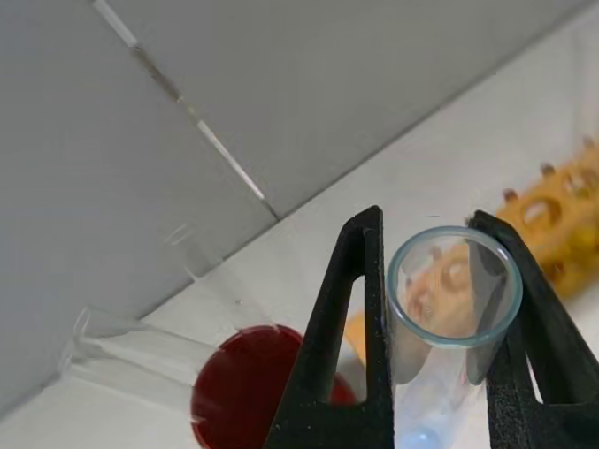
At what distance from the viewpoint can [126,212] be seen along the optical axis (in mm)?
449

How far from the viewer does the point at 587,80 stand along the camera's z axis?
0.451 m

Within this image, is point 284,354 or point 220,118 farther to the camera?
point 220,118

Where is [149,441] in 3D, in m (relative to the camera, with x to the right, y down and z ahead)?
(-0.114, 0.168, 0.452)

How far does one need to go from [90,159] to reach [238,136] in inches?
4.07

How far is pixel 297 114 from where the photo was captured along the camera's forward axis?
0.453m

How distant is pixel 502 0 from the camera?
1.503 feet

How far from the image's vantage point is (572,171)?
0.311 meters

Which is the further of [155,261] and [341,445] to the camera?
[155,261]

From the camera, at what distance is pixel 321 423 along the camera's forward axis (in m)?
0.078

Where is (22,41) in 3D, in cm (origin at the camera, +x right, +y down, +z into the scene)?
(-15.4, -10.3, 34.8)

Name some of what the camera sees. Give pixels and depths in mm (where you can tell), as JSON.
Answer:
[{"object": "blue tube", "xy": [449, 323]}, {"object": "empty tube", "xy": [144, 358], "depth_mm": 503}]

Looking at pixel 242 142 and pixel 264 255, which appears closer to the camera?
pixel 242 142

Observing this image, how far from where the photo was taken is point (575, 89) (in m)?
0.452

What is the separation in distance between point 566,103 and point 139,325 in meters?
0.415

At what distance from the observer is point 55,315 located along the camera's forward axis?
1.601 ft

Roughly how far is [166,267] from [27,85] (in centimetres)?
18.8

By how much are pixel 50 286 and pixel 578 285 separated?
1.278 ft
